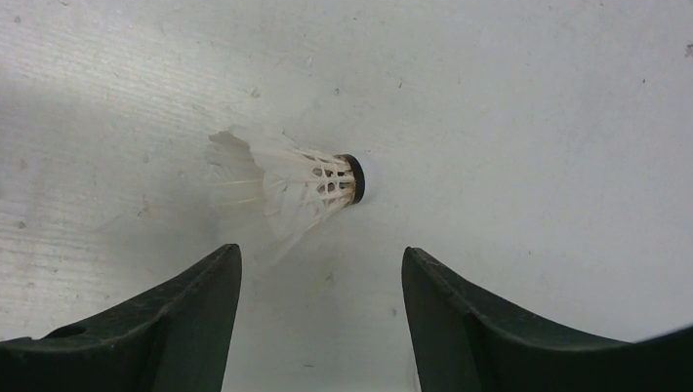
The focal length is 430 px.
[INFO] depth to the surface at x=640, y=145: 30 centimetres
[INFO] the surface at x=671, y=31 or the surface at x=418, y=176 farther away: The surface at x=671, y=31
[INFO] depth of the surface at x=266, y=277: 22 centimetres
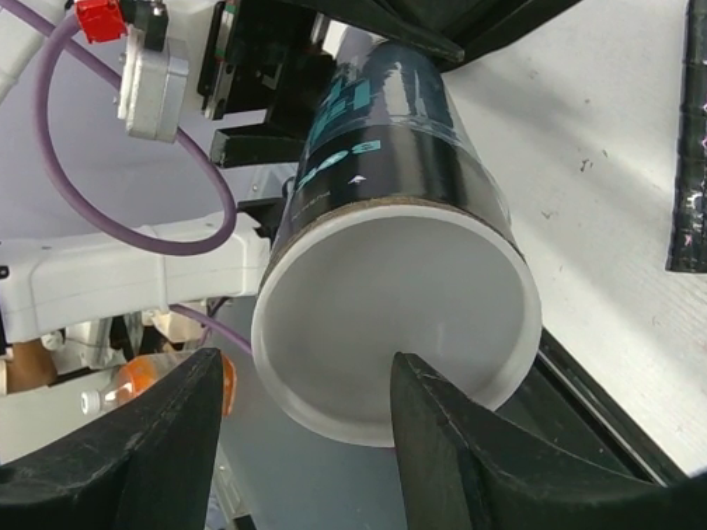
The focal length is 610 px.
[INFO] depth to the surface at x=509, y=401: 47 centimetres
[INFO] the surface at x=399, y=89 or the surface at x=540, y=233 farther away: The surface at x=540, y=233
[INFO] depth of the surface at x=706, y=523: 4 centimetres
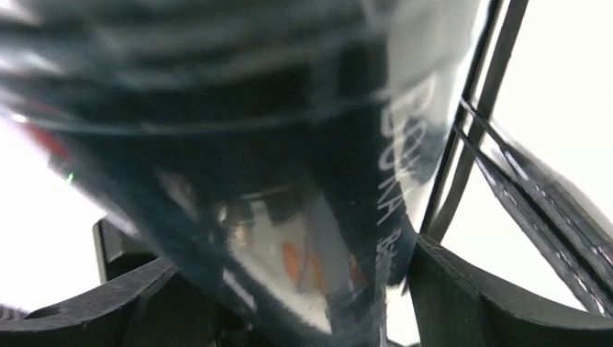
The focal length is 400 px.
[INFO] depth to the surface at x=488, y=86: 37 centimetres
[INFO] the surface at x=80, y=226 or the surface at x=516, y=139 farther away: The surface at x=80, y=226
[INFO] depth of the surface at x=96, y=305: 8 centimetres
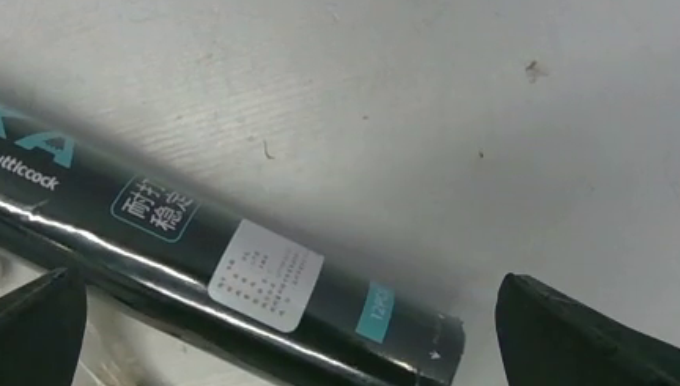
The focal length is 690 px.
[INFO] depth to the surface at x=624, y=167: 36 centimetres
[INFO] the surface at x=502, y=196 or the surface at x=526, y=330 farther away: The surface at x=502, y=196
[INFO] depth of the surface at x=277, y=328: 30 centimetres
